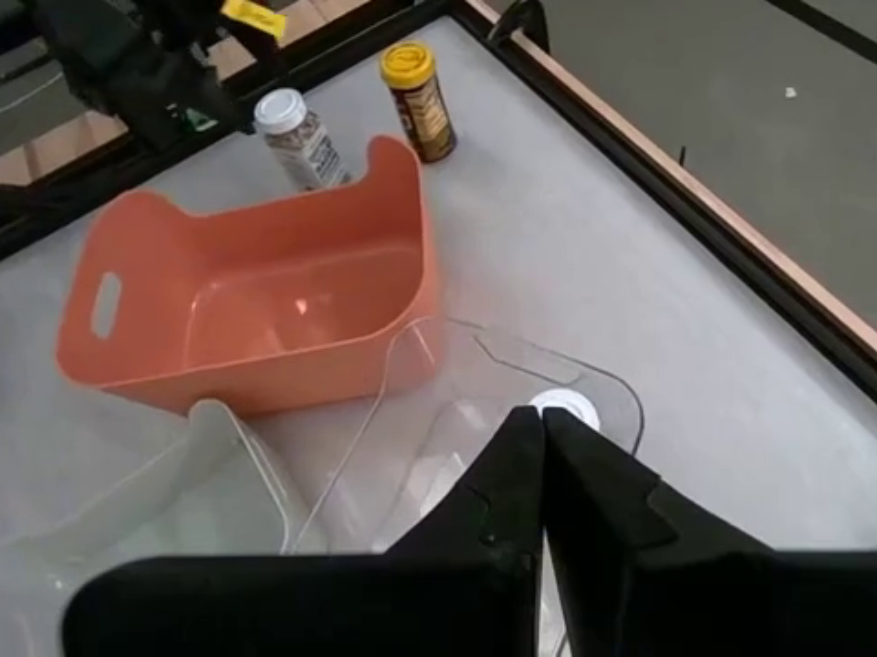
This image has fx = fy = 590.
Q: What's the biggest dimension of the yellow-lidded jar in inches? Roughly is fine.
A: 4 in
Q: How far is the yellow-lidded jar from me, looking through this camera in inches? Roughly is fine.
A: 21 in
Q: 1 in: is the yellow-lidded jar wider than that?
A: yep
